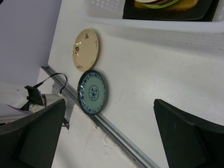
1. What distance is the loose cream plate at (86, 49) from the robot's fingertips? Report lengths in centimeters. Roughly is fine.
~41 cm.
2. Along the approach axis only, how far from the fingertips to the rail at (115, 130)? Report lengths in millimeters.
~92 mm.
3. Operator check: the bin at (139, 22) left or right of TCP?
Right.
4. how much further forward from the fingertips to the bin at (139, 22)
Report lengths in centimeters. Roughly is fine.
~16 cm.
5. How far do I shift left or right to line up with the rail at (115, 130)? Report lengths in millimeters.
Right 16 mm.
